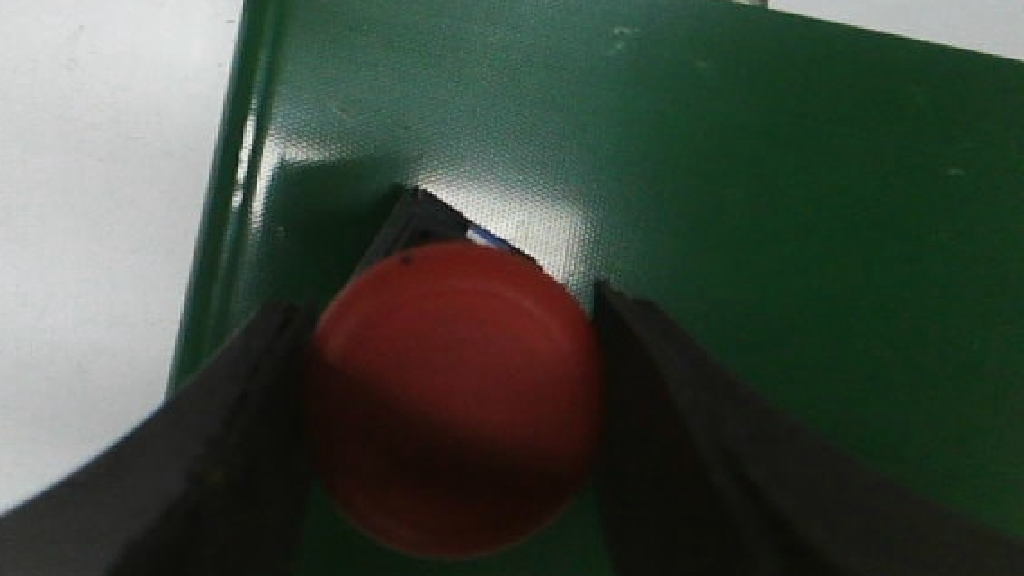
(1) If you measured straight from the red button seen at [452, 420] to the belt seen at [682, 234] with a ruler, what would you get?
Solution: 9.6 cm
(2) From this photo, how wide is the red button?
Solution: 4.0 cm
(3) Depth estimate for the red button, please.
Solution: 11.1 cm
